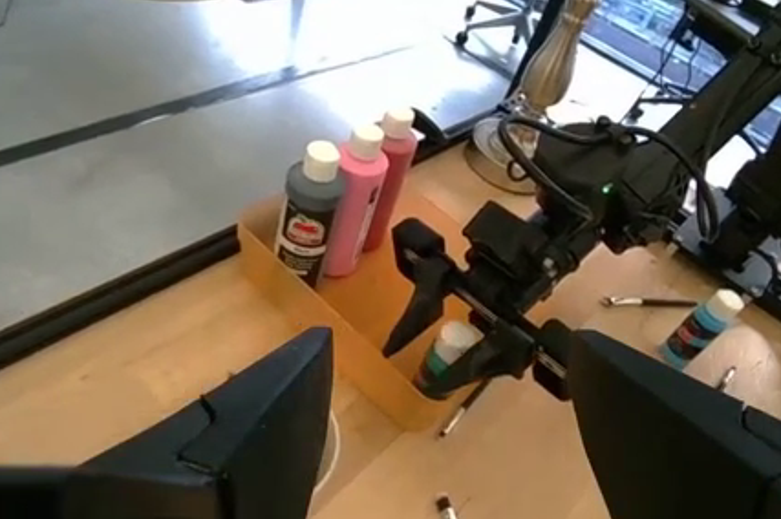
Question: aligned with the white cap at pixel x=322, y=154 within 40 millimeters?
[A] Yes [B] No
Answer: [B] No

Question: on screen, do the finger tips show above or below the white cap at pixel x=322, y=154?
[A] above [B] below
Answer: [B] below

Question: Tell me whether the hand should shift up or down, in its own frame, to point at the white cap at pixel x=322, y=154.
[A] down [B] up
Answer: [A] down

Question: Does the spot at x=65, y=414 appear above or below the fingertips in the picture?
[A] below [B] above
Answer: [A] below

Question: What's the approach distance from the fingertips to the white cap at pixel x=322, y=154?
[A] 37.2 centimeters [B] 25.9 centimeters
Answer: [A] 37.2 centimeters

